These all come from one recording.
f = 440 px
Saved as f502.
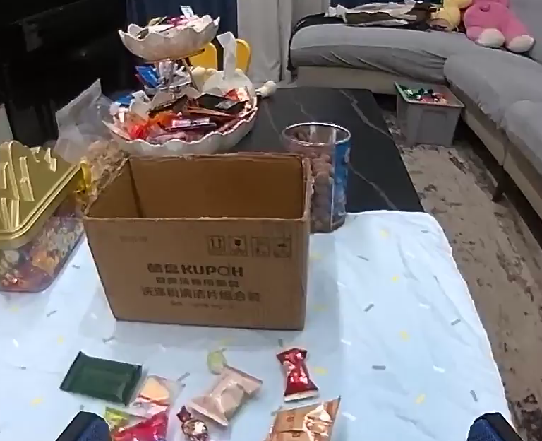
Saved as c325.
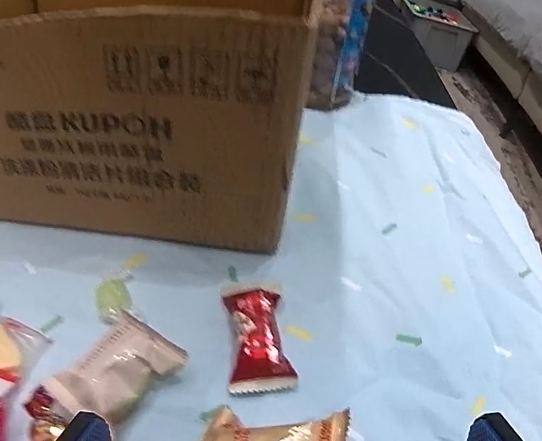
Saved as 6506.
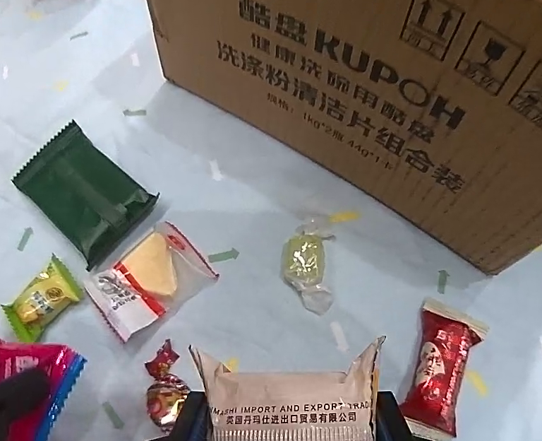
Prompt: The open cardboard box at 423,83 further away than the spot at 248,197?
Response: no

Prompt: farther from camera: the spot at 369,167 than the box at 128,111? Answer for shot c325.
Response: yes

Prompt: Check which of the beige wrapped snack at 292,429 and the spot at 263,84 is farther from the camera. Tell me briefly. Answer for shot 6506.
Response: The spot at 263,84.

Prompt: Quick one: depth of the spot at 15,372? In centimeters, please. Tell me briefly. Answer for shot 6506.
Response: 11.3cm from the camera.

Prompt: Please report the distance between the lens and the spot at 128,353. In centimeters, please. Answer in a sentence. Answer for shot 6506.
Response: Its depth is about 19.7cm.

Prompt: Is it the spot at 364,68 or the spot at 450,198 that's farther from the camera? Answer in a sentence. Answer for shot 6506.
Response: The spot at 450,198, it's more distant.

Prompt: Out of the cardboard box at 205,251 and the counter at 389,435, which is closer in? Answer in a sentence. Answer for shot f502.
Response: The counter is closer to the camera.

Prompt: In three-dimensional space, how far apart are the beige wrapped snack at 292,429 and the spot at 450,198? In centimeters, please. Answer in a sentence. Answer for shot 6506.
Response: They're about 13.5cm apart.

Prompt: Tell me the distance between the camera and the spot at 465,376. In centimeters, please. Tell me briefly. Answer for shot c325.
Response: Depth: 22.2cm.

